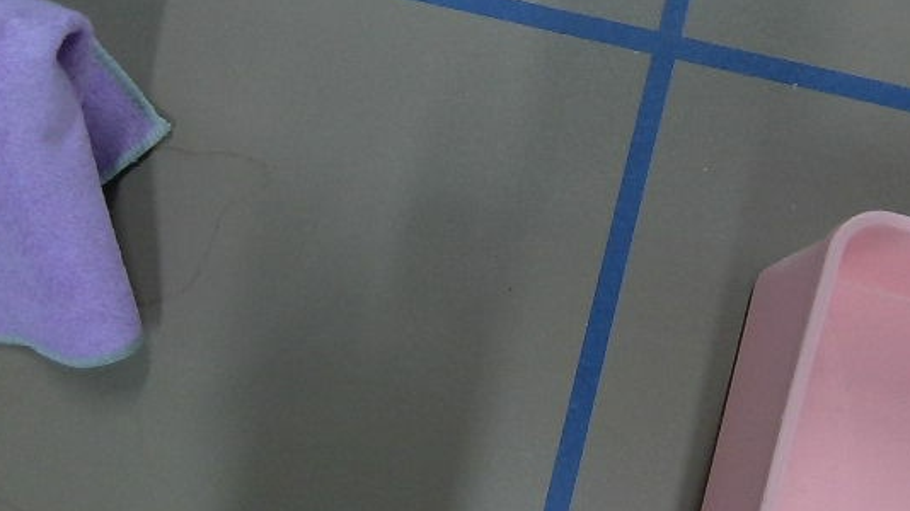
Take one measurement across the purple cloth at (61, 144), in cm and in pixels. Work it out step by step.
Actual size ~ 13.6 cm
Edge pixels: (61, 5), (61, 363)
Apparent size = 363 - 5 = 358 px
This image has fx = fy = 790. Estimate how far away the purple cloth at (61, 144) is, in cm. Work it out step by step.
Depth = focal length * actual size / apparent size = 790 * 13.6 / 358 = 30.0 cm
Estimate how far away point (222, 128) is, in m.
0.34
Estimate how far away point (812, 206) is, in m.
0.33
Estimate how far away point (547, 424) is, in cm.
32.6
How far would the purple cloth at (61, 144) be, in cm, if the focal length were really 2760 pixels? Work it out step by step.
Depth = focal length * actual size / apparent size = 2760 * 13.6 / 358 = 104.8 cm
